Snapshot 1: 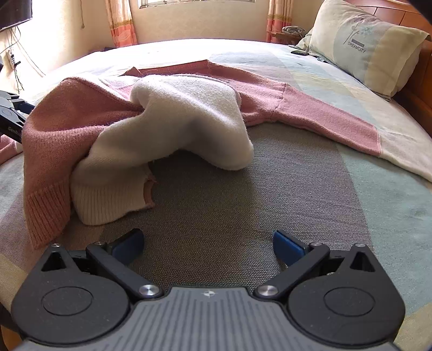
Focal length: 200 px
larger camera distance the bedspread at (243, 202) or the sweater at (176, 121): the bedspread
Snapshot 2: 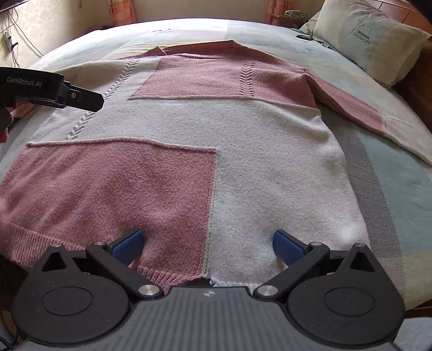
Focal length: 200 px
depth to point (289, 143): 208 mm
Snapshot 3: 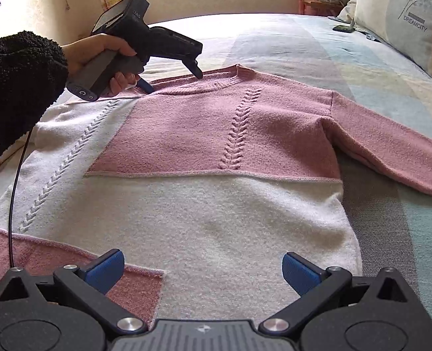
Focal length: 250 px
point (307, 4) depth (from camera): 1376 mm
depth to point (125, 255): 187 mm
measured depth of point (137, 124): 335 mm
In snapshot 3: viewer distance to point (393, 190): 205 mm
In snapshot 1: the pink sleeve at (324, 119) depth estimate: 258 mm
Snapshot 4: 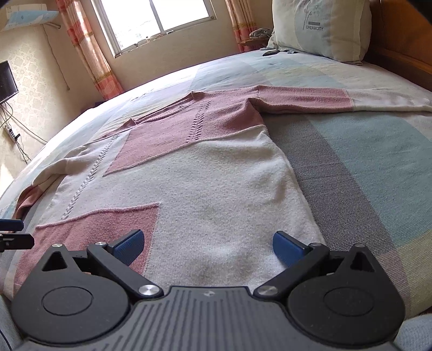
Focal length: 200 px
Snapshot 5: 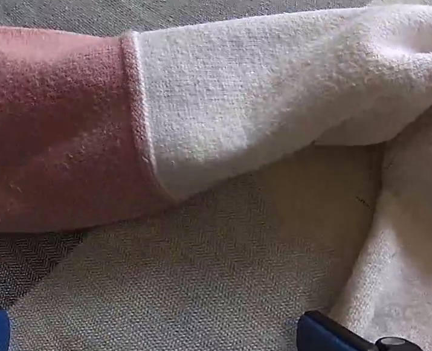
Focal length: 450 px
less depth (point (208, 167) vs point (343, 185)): point (208, 167)
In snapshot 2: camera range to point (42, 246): 130 mm
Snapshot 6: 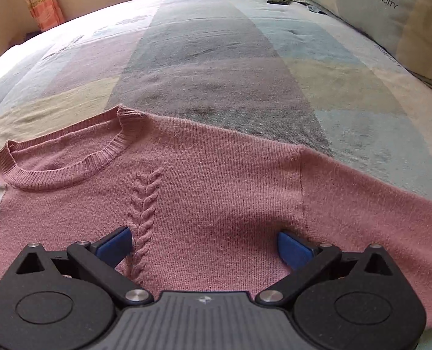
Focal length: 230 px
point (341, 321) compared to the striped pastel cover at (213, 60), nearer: point (341, 321)
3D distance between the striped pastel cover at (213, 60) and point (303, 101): 144 mm
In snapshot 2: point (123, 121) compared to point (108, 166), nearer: point (108, 166)
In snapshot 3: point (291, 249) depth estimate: 175 mm
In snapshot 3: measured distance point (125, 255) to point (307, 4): 1912 mm
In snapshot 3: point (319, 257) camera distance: 165 mm
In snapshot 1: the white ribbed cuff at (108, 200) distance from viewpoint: 151 mm
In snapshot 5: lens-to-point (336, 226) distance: 178 mm
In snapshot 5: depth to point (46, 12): 256 mm
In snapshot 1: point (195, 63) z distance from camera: 382 mm
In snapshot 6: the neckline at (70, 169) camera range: 187 mm
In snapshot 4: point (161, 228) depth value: 193 mm
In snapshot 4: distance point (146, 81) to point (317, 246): 2754 mm
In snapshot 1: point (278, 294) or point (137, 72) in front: point (278, 294)
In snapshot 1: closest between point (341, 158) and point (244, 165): point (244, 165)
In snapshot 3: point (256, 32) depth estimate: 708 mm
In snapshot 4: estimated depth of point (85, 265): 78 mm
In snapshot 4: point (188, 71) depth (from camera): 1060 mm
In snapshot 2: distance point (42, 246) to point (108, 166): 105 mm
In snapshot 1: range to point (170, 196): 173 mm
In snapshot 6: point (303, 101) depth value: 237 mm
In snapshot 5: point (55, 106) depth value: 156 mm
